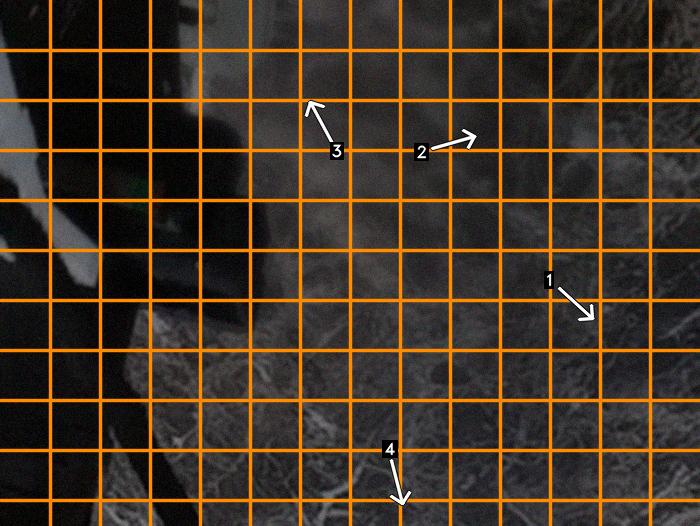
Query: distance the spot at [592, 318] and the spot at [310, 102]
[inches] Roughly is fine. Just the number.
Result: 5
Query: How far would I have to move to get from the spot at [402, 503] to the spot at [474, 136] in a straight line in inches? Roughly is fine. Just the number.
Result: 9
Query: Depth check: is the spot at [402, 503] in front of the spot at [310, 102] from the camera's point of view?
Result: no
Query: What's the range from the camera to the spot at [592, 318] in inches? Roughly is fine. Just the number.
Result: 13
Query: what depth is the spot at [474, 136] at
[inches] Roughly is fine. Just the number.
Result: 12
